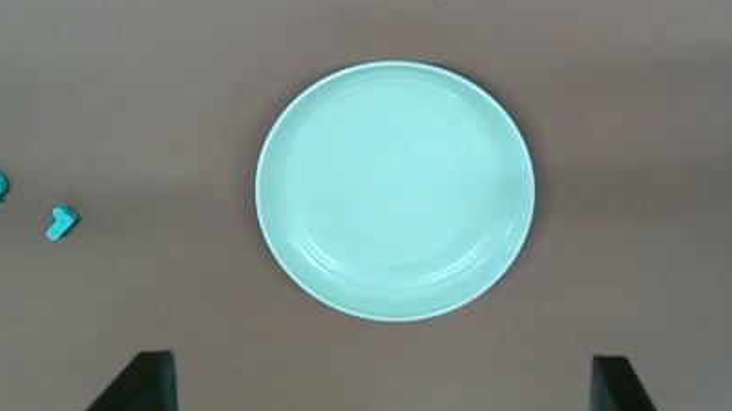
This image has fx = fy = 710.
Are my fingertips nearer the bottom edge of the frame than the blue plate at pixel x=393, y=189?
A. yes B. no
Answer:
A.
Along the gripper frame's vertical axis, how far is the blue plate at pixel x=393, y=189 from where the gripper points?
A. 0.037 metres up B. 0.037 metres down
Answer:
B.
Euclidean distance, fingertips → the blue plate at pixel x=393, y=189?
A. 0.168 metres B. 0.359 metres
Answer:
B.
